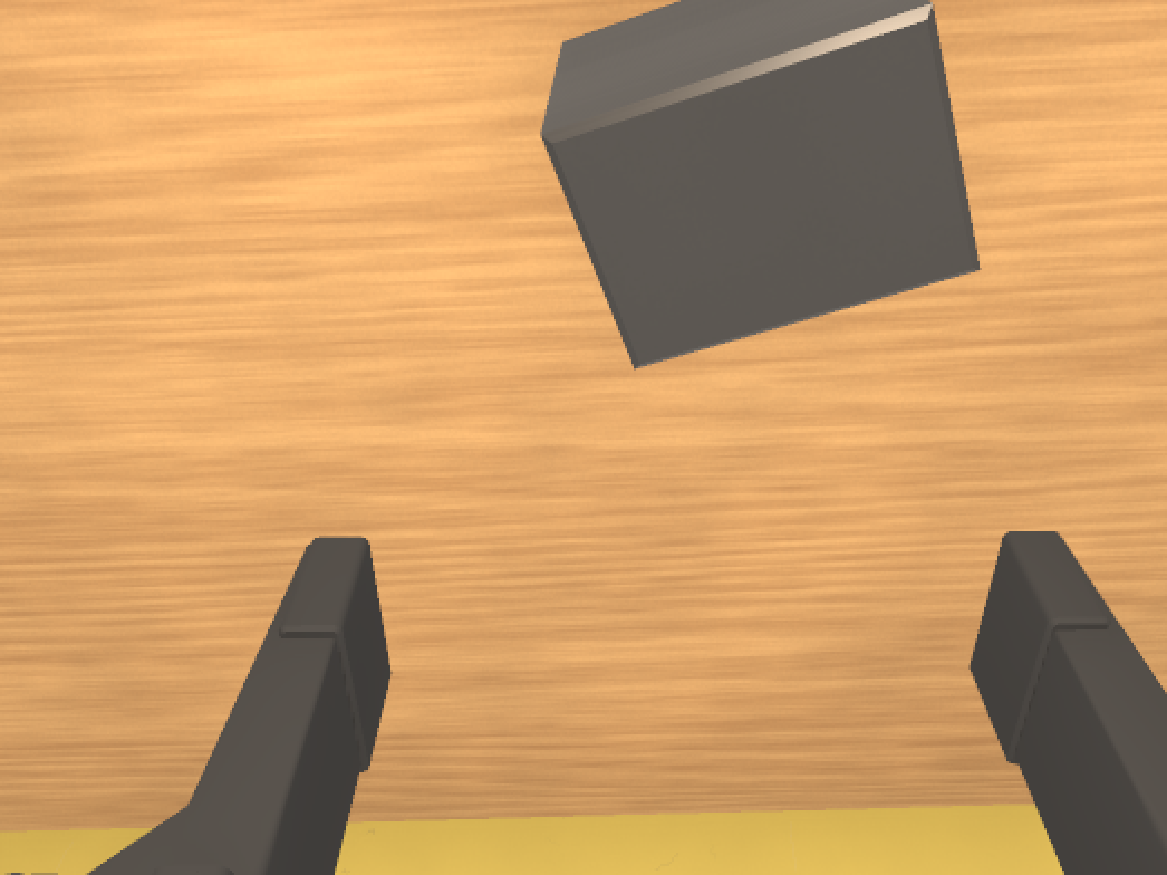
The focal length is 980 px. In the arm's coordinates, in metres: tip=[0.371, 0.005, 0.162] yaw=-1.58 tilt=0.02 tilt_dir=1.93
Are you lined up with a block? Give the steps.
Block: at (762, 152)
Going straight down, the gripper lands at: (667, 326)
Offset right in the picture ~ 0.009 m
Offset up in the picture ~ 0.054 m
Picture right, in the arm's axes = (cos(yaw), sin(yaw)) = (cos(-1.58), sin(-1.58)) = (-0.009, -1.000)
Picture up, in the arm's axes = (-sin(yaw), cos(yaw)) = (1.000, -0.009)
Move = offset right * picture right + offset up * picture up = 0.009 * (-0.009, -1.000) + 0.054 * (1.000, -0.009) = (0.054, -0.009) m
New position = tip + move = (0.371, 0.005) + (0.054, -0.009) = (0.425, -0.004) m
Distance to move = sqrt(0.054**2 + (-0.009)**2) = 0.055 m
Lined up (within 0.02 m)? 0.055 >= 0.02, so no
